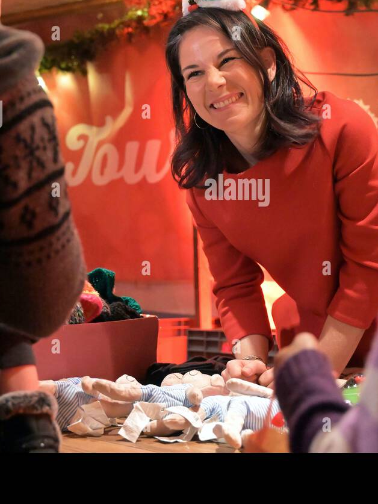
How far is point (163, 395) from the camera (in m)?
1.546
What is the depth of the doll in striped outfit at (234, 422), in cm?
138.5
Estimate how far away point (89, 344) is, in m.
1.826
